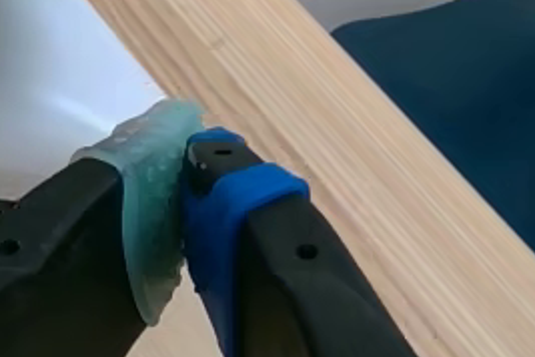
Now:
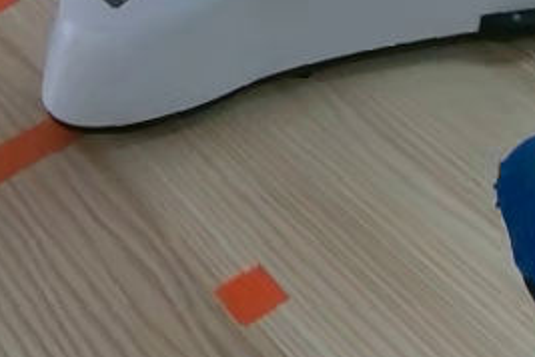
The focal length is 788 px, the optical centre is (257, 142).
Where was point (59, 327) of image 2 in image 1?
out of view
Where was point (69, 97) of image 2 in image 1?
out of view
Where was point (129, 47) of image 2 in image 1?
out of view
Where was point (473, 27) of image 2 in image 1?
out of view
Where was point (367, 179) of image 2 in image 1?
out of view
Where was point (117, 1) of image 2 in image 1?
out of view
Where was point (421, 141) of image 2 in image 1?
out of view
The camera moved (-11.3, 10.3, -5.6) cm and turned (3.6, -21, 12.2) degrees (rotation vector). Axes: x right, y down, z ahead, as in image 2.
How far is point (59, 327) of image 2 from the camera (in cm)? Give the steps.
Match in image 1: out of view, so can't triangulate
Depth by eye: about 27.2 cm
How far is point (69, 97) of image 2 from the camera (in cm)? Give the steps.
Match in image 1: out of view, so can't triangulate
Depth by eye: about 31.1 cm
